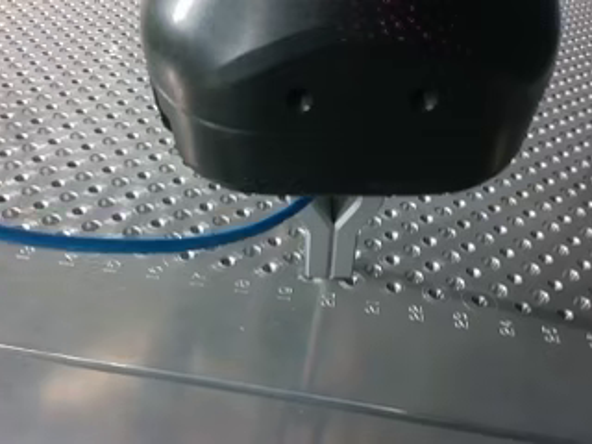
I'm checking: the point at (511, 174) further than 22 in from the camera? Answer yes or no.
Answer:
No.
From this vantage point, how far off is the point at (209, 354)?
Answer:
8.7 in.
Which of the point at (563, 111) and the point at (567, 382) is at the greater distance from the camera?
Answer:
The point at (563, 111).
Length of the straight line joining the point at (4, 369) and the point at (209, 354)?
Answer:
3.0 in.
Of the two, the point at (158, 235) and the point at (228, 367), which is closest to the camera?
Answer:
The point at (228, 367).
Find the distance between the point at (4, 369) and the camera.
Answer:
8.1 in.
